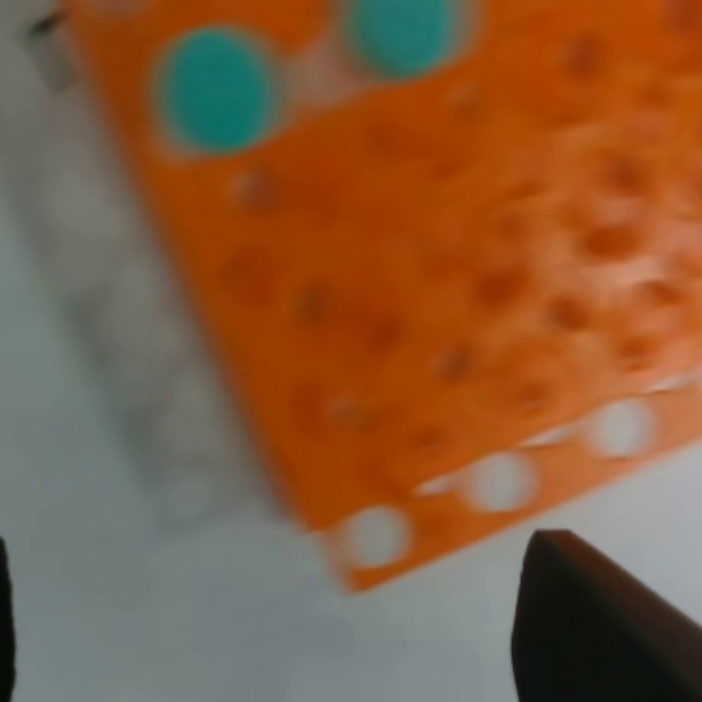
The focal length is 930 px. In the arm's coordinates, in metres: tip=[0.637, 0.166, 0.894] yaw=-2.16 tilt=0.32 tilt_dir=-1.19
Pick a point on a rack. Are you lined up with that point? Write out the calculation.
Rack: at (432, 277)
Going straight down, the gripper lands at: (151, 401)
Error right in the picture ≈ 0.071 m
Error up in the picture ≈ 0.038 m
Picture right, in the arm's axes = (cos(yaw), sin(yaw)) = (cos(-2.16), sin(-2.16)) = (-0.556, -0.831)
Picture up, in the arm's axes = (-sin(yaw), cos(yaw)) = (0.831, -0.556)
Move = error right × picture right + error up × picture up = 0.071 × (-0.556, -0.831) + 0.038 × (0.831, -0.556) = (-0.008, -0.080) m
New position = tip + move = (0.637, 0.166) + (-0.008, -0.080) = (0.629, 0.086) m
Length of the move = √((-0.008)² + (-0.080)²) = 0.080 m
Lined up (within 0.02 m)? 0.080 ≥ 0.02, so no
